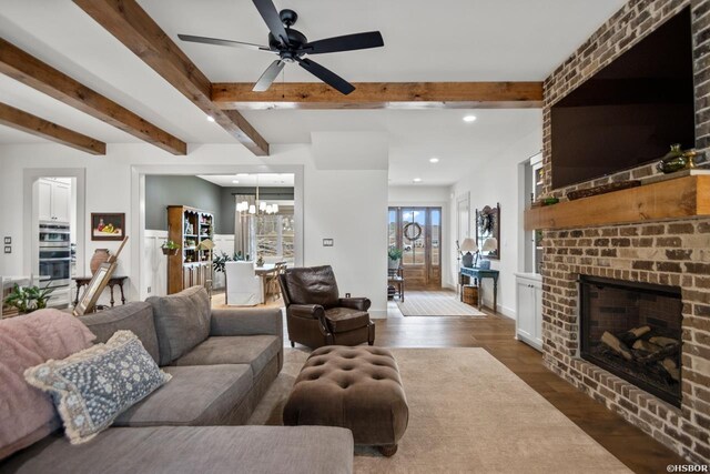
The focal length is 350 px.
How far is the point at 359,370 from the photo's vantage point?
7.39 feet

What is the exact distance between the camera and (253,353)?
2.48m

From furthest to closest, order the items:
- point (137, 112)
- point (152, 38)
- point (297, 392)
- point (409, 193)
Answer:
point (409, 193) → point (137, 112) → point (152, 38) → point (297, 392)

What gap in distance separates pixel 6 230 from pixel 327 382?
6.57m

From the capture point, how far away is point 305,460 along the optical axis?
1262 millimetres

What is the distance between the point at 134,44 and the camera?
2416mm

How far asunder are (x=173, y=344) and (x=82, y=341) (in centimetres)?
69

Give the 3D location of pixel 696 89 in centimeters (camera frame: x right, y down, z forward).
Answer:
(188, -81, 195)

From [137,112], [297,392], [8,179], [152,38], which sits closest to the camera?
[297,392]

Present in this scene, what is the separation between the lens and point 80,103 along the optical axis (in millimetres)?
3574

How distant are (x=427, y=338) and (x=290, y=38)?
3.63 meters

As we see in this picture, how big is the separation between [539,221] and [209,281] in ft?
22.8

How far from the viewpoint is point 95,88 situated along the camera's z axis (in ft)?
12.0

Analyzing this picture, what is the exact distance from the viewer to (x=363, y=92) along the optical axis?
3.52 meters

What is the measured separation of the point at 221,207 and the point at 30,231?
433 centimetres

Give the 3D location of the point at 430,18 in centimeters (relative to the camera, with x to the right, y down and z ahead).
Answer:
(54, -156, 253)

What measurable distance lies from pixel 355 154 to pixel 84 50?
130 inches

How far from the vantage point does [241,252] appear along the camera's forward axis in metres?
9.52

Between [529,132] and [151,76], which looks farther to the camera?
[529,132]

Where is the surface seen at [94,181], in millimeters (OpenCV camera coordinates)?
(-4193, -894, 5711)

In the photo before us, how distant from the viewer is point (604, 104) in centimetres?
262

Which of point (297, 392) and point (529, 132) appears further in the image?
point (529, 132)
